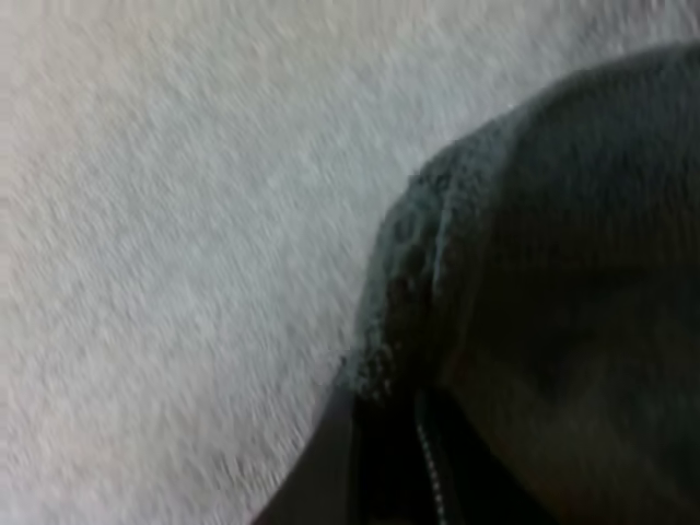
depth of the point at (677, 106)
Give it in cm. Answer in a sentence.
The point at (677, 106) has a depth from the camera of 19.6 centimeters.
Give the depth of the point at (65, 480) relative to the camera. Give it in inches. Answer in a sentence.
The point at (65, 480) has a depth from the camera of 10.5 inches.
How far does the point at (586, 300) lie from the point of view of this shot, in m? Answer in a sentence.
Relative to the camera, the point at (586, 300) sits at a depth of 0.200 meters.
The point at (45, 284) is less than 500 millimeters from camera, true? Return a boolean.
True
